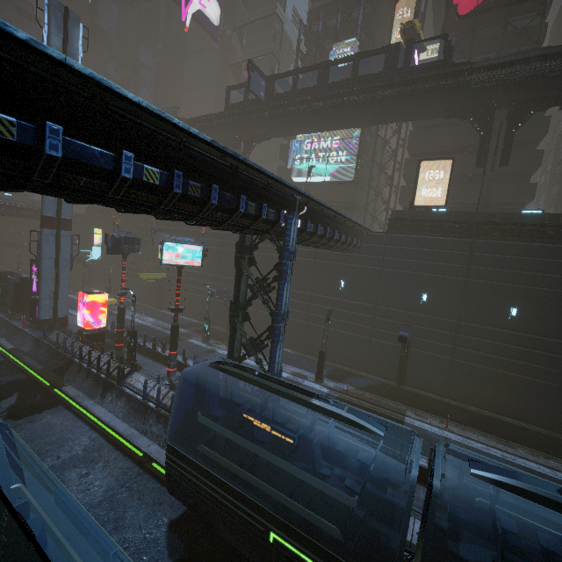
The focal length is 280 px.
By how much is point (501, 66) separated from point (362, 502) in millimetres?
27370

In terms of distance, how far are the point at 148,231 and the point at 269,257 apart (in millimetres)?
20180

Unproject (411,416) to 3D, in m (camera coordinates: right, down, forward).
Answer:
(8.34, 8.68, 17.97)

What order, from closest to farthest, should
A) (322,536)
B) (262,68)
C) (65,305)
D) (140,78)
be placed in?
1. (322,536)
2. (65,305)
3. (262,68)
4. (140,78)

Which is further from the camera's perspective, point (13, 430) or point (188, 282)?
point (188, 282)

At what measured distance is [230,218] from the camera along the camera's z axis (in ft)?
31.8

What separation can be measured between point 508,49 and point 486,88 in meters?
13.7

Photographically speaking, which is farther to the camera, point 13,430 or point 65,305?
point 65,305

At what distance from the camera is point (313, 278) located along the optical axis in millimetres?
26703

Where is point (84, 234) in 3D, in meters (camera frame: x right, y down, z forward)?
(-33.18, -7.79, 47.50)

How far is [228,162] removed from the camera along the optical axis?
9.16 m

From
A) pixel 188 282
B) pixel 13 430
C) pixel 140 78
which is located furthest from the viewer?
pixel 140 78

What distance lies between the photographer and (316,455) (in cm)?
797

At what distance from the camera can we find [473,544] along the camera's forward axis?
22.0 feet

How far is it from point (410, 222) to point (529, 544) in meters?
19.7

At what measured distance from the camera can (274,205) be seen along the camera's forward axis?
11.6 meters

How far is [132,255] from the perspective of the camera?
41.2m

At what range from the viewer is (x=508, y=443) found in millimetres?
16375

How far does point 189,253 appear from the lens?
17.9 m

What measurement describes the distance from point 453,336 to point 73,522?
2285 cm

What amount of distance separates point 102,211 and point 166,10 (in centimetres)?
4669

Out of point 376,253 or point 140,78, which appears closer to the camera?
point 376,253

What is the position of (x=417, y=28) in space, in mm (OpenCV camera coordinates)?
(12930, -23907, 26609)
